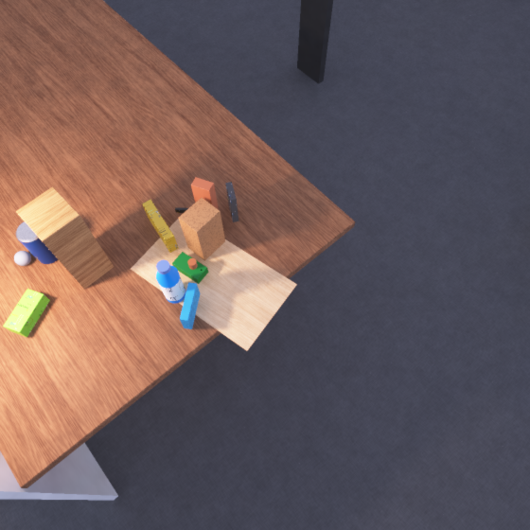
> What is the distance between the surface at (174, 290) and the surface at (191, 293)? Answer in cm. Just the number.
4.1
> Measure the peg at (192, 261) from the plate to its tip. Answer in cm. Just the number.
2.2
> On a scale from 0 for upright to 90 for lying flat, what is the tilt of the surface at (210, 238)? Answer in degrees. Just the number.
0
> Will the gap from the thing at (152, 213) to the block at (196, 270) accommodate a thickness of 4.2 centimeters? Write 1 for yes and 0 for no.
0
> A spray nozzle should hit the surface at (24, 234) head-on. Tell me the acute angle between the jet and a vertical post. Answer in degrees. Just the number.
1
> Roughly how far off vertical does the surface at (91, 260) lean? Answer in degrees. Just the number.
0
